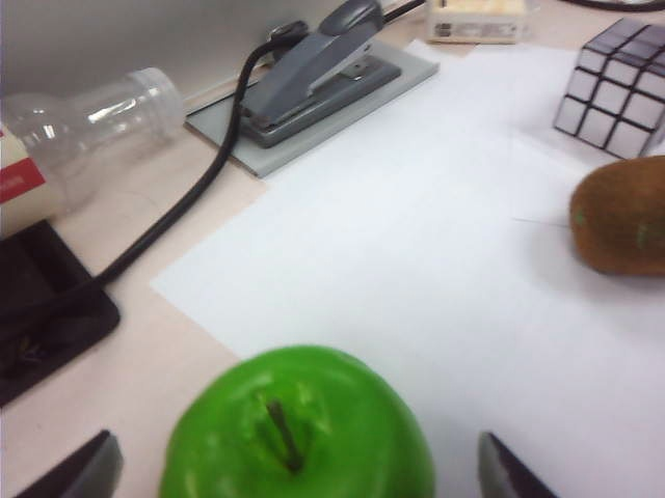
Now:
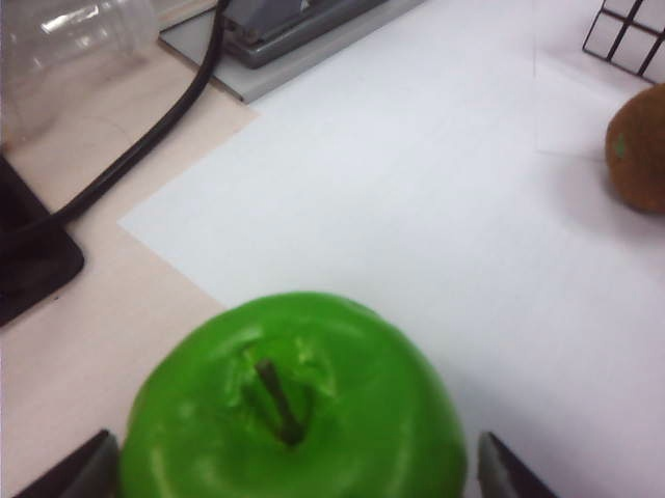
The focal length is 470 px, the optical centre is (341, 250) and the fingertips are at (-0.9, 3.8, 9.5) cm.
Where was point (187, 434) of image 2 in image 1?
[213, 459]
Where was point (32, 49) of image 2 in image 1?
[80, 136]
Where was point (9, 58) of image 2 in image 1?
[62, 145]
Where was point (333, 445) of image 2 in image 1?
[326, 471]
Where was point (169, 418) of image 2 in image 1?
[200, 446]
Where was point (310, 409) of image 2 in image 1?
[308, 441]
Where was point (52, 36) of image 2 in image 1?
[96, 125]
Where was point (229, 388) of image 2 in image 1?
[245, 423]
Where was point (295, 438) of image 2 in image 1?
[297, 465]
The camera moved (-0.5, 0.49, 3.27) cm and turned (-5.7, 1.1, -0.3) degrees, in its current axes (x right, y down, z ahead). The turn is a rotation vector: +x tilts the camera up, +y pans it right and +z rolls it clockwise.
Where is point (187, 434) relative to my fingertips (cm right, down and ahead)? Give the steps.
In image 1: (213, 459)
Lens distortion: small
Without the rotation = (213, 459) rotated by (5.7, -1.1, 0.3) degrees = (207, 405)
Parallax in y = 405 - 434 = -29 px
Pixels from centre = 405 - 250 = 155 px
Depth = (focal length * move down - pixels from centre * move ahead) / parallax = (470 * 0.49 - 155 * 3.27) / (-29) = (230.3 - 506.85) / (-29) = -276.55 / (-29) = 9.5 cm
Right of the camera = (x - centre x) * depth / focal length = (187 - 341) * 9.5 / 470 = -3.1 cm
Down from the camera = (y - centre y) * depth / focal length = (434 - 250) * 9.5 / 470 = 3.7 cm
From the fingertips = (right, down, depth) - fingertips = (-3.1, 3.7, 9.5) - (-0.9, 3.8, 9.5) = (-2.2, -0.1, 0.0) cm
Would closing now pinch that exact spot? maybe
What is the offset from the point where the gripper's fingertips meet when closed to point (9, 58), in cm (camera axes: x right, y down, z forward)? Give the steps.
In image 1: (62, 145)
Lens distortion: small
Without the rotation = (62, 145) rotated by (5.7, -1.1, 0.3) degrees = (42, 91)
Parallax in x = 42 - 9 = 33 px
Pixels from centre = 42 - 341 = -299 px
Depth = (focal length * move right - pixels from centre * move ahead) / parallax = (470 * (-0.5) - (-299) * 3.27) / 33 = (-235 - (-977.73)) / 33 = 742.73 / 33 = 22.5 cm
Right of the camera = (x - centre x) * depth / focal length = (9 - 341) * 22.5 / 470 = -15.9 cm
Down from the camera = (y - centre y) * depth / focal length = (58 - 250) * 22.5 / 470 = -9.2 cm
From the fingertips = (right, down, depth) - fingertips = (-15.9, -9.2, 22.5) - (-0.9, 3.8, 9.5) = (-15.0, -13.0, 13.0) cm
Would closing now pinch that exact spot? no
